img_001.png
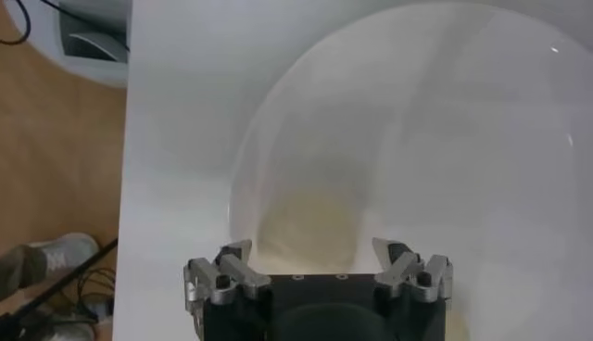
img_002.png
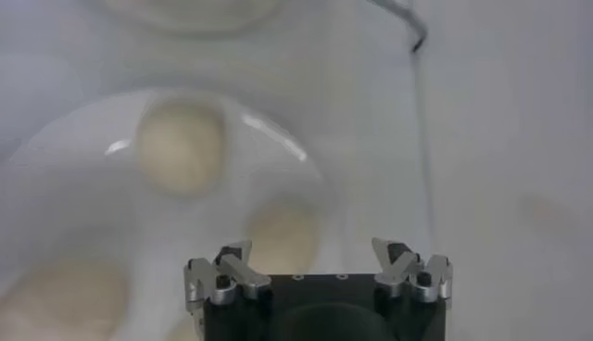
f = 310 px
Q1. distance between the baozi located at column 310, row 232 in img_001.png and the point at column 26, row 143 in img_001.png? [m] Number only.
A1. 1.217

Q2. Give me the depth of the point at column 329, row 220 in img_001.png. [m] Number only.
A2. 0.248

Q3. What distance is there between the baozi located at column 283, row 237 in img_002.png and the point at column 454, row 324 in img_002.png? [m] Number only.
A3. 0.294

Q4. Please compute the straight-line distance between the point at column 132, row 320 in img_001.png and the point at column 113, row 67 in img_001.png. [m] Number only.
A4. 0.692

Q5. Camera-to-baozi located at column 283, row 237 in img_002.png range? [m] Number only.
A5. 0.344

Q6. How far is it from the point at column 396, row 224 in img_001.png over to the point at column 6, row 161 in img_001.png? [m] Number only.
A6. 1.336

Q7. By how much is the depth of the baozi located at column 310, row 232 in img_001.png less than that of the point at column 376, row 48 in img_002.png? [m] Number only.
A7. 0.223

